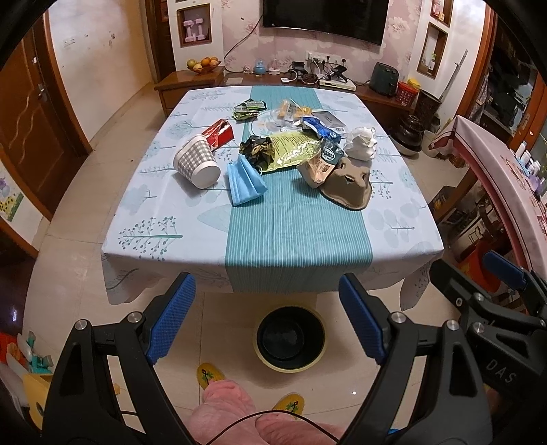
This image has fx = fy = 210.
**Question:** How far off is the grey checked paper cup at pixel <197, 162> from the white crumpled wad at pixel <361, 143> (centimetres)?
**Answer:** 35.2

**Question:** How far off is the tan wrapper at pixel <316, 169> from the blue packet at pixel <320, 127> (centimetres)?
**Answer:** 15.5

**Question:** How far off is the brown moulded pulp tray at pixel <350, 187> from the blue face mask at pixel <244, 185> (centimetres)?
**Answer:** 19.8

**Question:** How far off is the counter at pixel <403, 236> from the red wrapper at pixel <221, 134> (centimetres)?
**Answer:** 45.5

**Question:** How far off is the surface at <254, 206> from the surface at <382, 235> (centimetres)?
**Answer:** 24.4

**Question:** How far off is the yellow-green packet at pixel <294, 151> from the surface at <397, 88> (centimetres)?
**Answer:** 202.3

